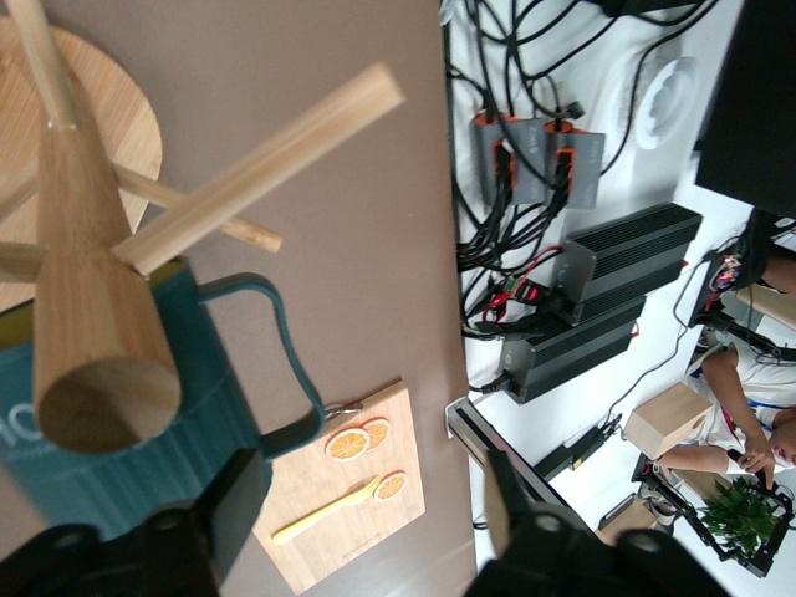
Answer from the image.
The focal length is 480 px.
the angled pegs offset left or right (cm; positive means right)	-2.0
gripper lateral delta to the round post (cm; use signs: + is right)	-5.1
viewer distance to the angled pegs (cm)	10.6
